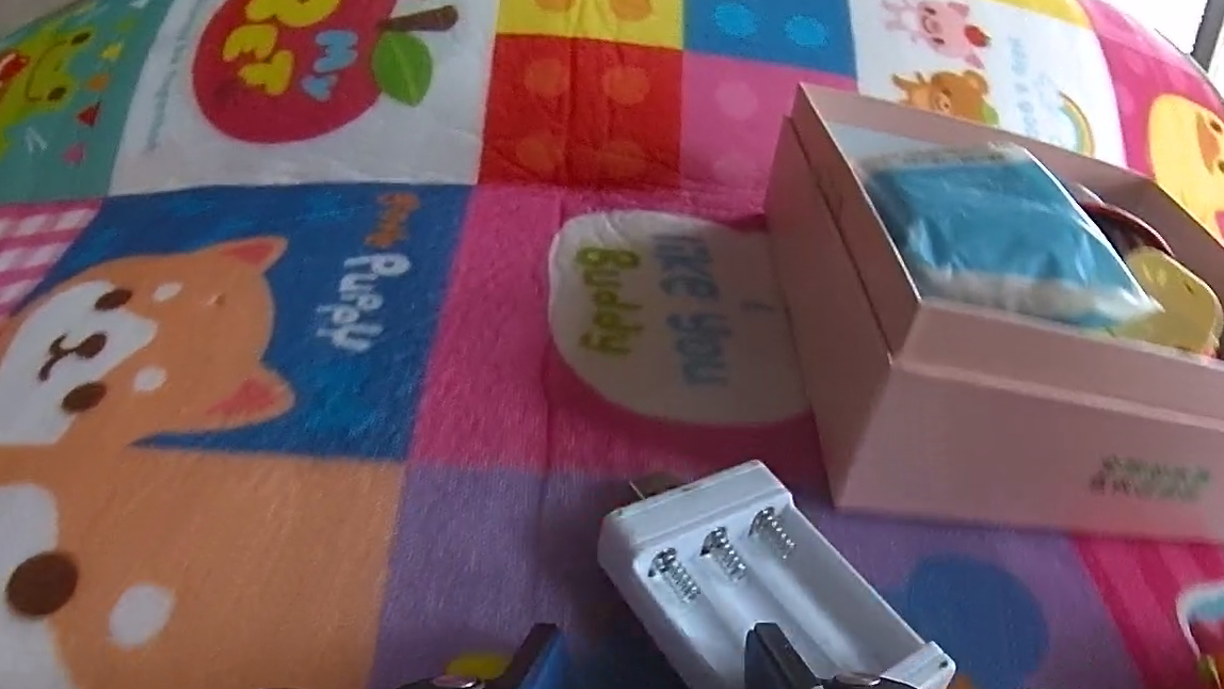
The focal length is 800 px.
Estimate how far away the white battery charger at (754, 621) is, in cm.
16.7
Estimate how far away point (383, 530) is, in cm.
18.8
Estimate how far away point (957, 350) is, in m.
0.181
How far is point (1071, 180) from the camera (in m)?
0.329
